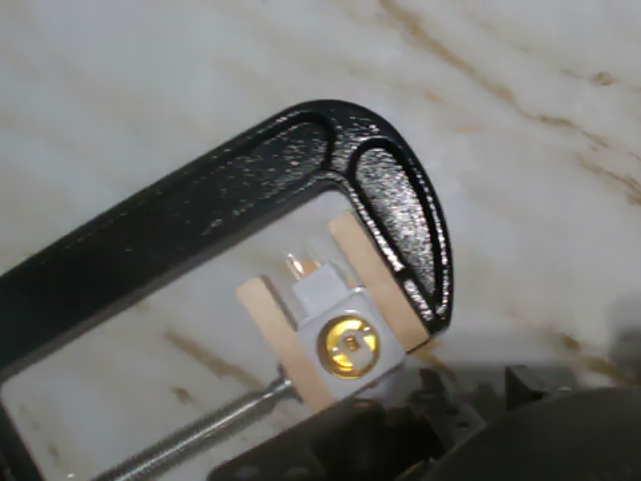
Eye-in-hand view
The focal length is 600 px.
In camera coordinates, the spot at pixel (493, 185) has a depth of 361 mm.
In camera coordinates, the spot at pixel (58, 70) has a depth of 396 mm.
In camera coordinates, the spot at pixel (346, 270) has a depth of 361 mm.
